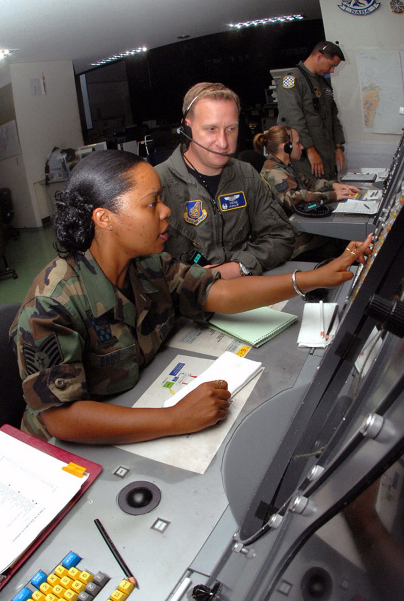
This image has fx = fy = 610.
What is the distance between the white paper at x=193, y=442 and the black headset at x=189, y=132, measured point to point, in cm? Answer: 100.0 centimetres
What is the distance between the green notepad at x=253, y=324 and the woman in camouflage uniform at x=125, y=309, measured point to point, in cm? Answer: 34.6 centimetres
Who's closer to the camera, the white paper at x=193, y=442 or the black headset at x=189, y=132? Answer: the white paper
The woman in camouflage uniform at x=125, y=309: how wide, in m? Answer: 0.475 metres
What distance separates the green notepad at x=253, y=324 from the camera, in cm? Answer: 153.3 centimetres
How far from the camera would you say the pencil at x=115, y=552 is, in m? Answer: 1.032 metres
